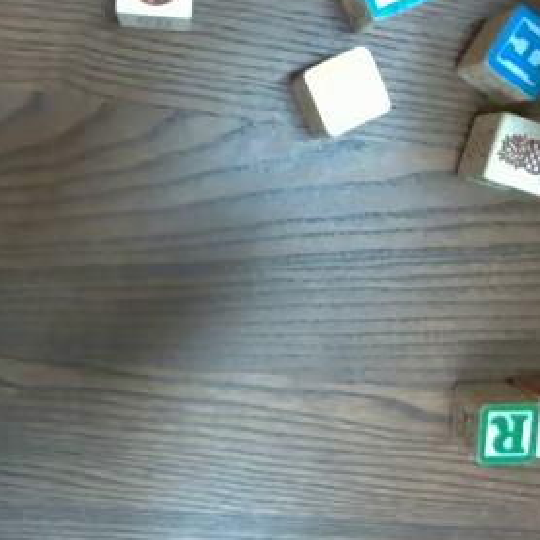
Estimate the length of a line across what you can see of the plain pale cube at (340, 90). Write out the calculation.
Actual size ~ 3.0 cm
Edge pixels: (327, 60), (356, 125)
Size in pixels = sqrt((356 - 327)**2 + (125 - 60)**2) = 71 px
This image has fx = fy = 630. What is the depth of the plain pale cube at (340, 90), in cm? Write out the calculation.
Depth = focal length * actual size / size in pixels = 630 * 3.0 / 71 = 26.6 cm
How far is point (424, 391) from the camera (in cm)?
32.0
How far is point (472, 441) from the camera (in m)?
0.303
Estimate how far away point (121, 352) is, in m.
0.297
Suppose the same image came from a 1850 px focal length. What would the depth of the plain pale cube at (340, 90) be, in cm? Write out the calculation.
Depth = focal length * actual size / size in pixels = 1850 * 3.0 / 71 = 78.2 cm
